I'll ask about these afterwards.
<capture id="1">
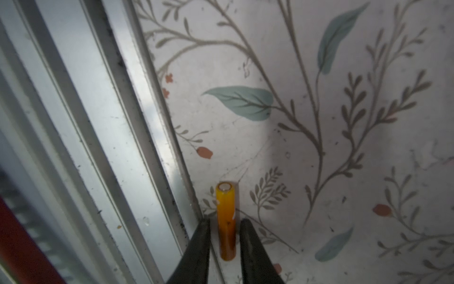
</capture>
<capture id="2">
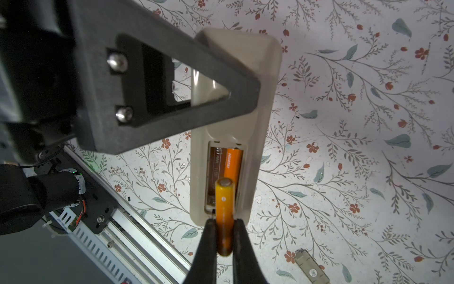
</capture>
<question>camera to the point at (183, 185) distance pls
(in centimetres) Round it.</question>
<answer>29 cm</answer>
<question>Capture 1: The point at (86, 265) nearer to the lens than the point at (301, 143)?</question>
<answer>no</answer>
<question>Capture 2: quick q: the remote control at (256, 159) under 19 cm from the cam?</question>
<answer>yes</answer>
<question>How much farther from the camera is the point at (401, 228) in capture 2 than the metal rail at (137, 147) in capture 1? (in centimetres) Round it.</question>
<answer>15 cm</answer>
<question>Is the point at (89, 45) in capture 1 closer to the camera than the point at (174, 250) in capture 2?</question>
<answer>yes</answer>
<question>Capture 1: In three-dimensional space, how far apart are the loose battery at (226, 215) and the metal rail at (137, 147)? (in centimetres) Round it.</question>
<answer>6 cm</answer>
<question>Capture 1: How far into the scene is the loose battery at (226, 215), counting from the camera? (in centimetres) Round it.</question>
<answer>9 cm</answer>
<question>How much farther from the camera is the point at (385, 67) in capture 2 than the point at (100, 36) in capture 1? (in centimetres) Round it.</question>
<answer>17 cm</answer>
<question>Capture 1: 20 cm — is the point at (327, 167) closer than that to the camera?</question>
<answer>yes</answer>
